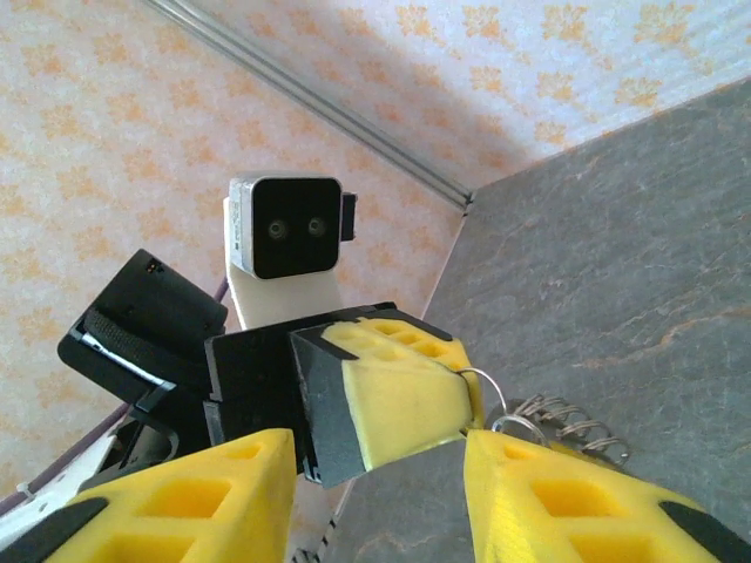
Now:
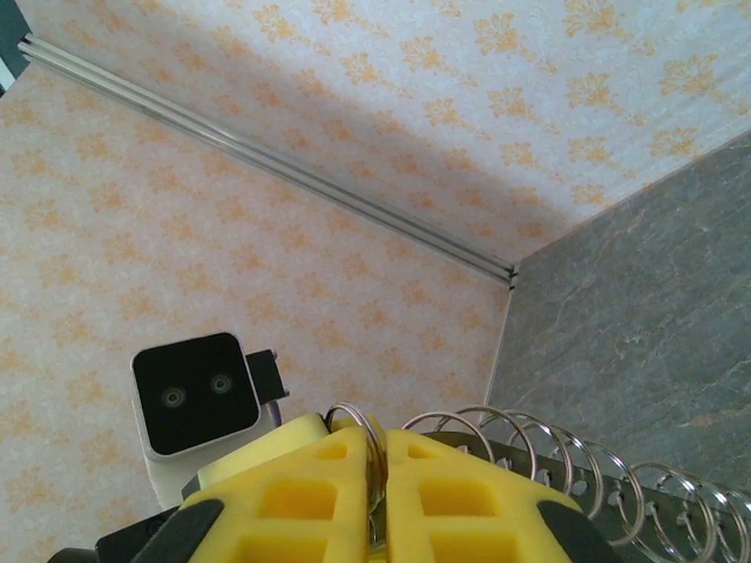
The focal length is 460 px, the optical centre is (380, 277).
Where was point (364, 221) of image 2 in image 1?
[327, 126]
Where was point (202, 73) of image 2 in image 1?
out of view
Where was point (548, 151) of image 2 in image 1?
[517, 82]
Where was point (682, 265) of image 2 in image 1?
[614, 219]
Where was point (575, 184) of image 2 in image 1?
[539, 120]
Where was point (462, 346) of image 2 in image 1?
[409, 265]
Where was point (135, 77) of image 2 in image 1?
out of view
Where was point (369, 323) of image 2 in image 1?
hidden
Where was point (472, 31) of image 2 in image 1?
out of view
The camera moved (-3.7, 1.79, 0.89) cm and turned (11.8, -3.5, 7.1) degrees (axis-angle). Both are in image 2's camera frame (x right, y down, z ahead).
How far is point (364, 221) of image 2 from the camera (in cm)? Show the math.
Match in image 1: (327, 126)
Lens distortion: small
With the camera's turn undone = (327, 126) rotated by (-11.8, 3.5, -7.1) degrees = (345, 232)
Parallax in x = 345 - 364 = -19 px
Pixels from centre = 345 - 380 = -35 px
Depth = (focal length * move right - pixels from centre * move ahead) / parallax = (460 * (-3.7) - (-35) * 0.89) / (-19) = (-1702 - (-31.15)) / (-19) = -1670.85 / (-19) = 87.9 cm
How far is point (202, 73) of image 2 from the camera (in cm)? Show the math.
Match in image 1: out of view, so can't triangulate
Estimated depth ~ 71.4 cm
